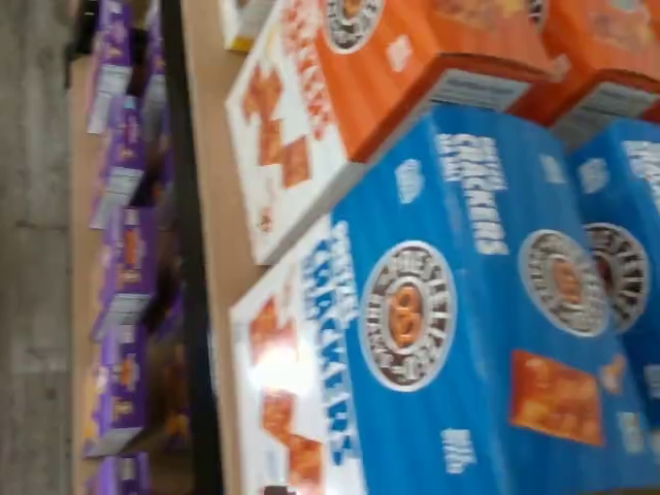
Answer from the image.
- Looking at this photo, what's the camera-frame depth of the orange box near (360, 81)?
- approx. 29.6 cm
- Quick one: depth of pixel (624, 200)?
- approx. 28.9 cm
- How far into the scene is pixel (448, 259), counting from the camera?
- approx. 21.9 cm
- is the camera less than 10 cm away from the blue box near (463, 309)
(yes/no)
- no
